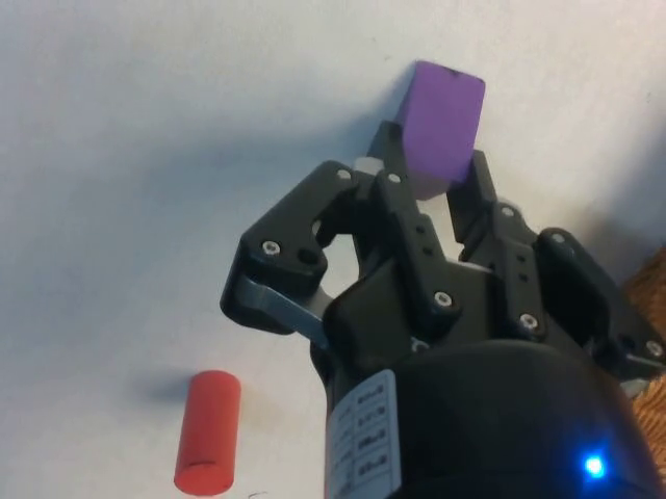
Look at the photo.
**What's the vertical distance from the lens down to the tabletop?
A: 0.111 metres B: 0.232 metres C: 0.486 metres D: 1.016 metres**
B

